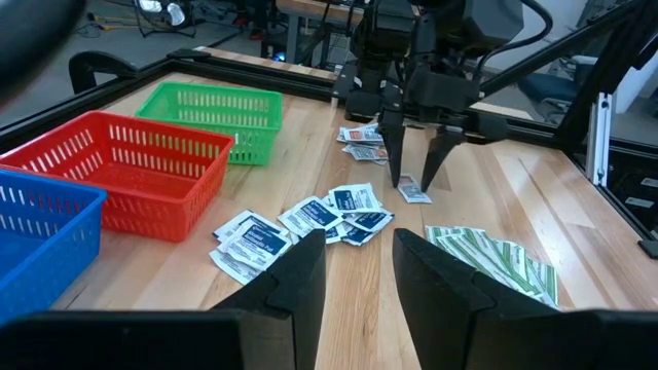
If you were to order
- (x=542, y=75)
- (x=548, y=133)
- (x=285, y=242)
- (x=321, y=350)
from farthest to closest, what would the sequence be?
(x=542, y=75) → (x=548, y=133) → (x=285, y=242) → (x=321, y=350)

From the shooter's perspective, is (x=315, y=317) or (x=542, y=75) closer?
(x=315, y=317)

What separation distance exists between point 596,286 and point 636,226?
17.0 centimetres

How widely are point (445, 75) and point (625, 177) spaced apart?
1.616 ft

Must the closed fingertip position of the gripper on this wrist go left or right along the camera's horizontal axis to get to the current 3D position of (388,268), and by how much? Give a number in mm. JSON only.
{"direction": "right", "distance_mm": 41}

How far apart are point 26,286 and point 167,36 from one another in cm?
423.6

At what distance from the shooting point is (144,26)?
3.603 m

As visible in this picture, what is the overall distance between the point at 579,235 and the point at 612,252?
1.33 inches

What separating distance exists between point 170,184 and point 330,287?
8.02 inches

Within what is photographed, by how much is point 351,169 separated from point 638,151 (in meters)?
0.541

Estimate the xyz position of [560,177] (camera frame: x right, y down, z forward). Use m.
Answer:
(0.351, -0.017, 0.505)

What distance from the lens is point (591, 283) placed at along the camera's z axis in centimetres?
32.4

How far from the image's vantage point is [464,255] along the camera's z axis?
1.050 ft

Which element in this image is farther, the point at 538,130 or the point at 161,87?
the point at 538,130

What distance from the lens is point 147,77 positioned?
54.9 centimetres

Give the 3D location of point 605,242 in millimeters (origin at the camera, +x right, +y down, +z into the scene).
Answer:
(319, 63, 383)

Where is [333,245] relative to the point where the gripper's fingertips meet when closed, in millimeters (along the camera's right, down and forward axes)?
(-8, 35, 205)

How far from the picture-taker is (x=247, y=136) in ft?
1.244

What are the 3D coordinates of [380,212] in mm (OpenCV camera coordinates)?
(53, 25, 355)

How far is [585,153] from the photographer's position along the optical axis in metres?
0.569

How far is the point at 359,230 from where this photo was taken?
33.0cm

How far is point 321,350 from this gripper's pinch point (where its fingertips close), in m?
0.153

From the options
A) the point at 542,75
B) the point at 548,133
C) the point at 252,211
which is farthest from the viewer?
the point at 542,75

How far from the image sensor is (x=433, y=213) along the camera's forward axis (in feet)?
1.249

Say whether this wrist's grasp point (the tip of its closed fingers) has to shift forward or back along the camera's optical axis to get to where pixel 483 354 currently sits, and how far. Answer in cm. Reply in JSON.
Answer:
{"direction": "back", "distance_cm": 5.4}

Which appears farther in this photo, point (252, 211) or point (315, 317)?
point (252, 211)

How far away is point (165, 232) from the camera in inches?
11.00
